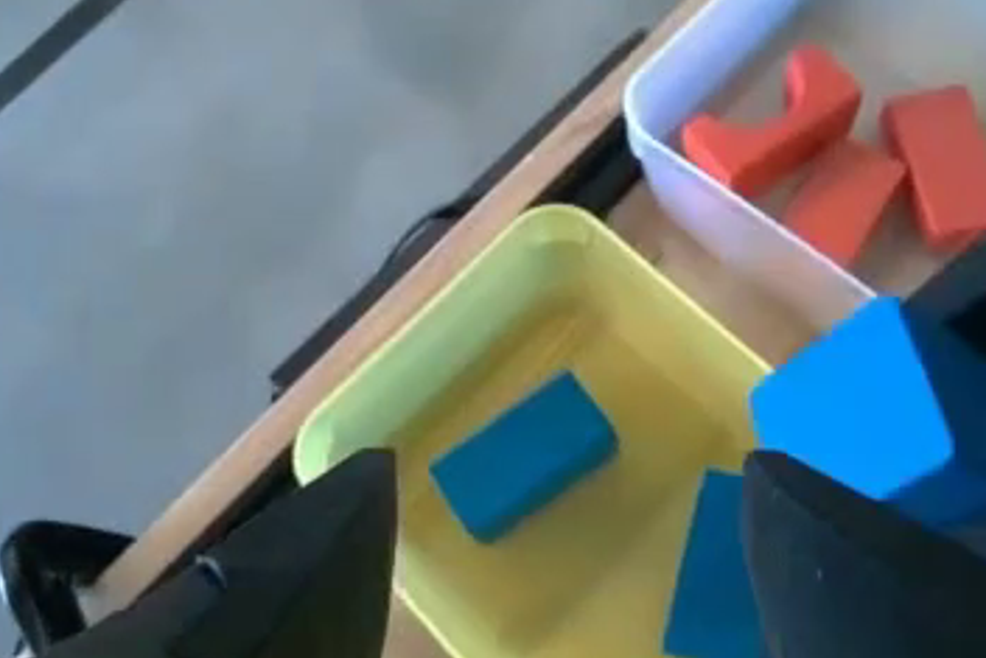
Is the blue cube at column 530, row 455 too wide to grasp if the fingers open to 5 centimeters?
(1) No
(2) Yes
(1)
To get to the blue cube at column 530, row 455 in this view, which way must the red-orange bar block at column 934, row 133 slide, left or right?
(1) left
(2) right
(1)
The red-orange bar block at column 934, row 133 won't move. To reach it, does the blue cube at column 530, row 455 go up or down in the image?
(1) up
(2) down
(1)
